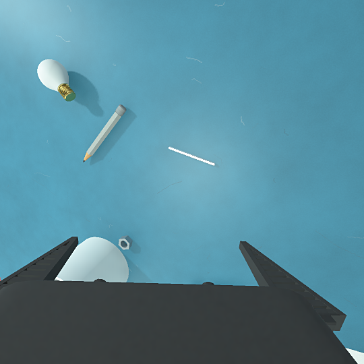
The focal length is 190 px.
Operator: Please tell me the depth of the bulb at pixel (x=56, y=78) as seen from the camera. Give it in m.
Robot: 0.19 m
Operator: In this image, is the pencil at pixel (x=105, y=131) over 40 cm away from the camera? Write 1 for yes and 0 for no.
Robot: 0
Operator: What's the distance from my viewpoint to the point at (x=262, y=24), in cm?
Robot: 16 cm
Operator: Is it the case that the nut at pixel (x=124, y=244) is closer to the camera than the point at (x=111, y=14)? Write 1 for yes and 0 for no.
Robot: 0
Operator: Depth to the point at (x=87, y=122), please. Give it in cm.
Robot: 23 cm
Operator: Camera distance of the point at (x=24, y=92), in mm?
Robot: 239 mm
